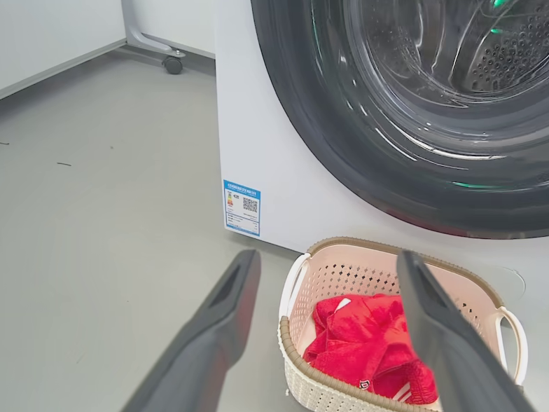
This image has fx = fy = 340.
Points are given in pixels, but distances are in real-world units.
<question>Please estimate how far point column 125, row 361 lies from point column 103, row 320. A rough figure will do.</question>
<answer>Just about 7 centimetres.</answer>
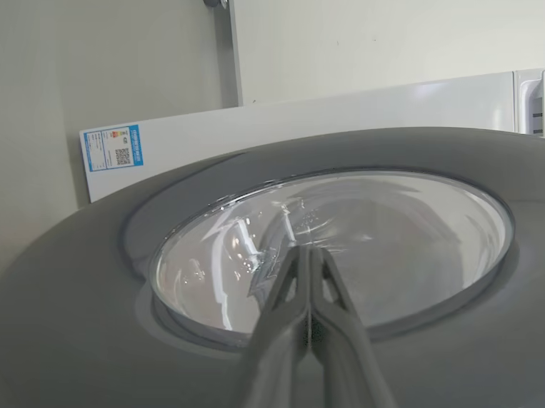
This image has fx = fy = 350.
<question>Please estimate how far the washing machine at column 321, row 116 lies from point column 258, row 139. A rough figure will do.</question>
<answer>Just about 10 centimetres.</answer>
